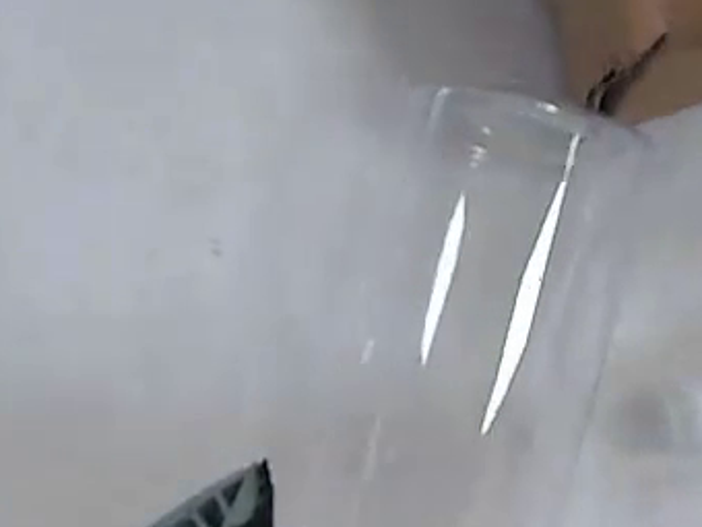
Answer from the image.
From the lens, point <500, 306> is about 18.7 cm away.
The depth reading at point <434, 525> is 17.2 cm.
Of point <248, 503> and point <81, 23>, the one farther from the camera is point <81, 23>.
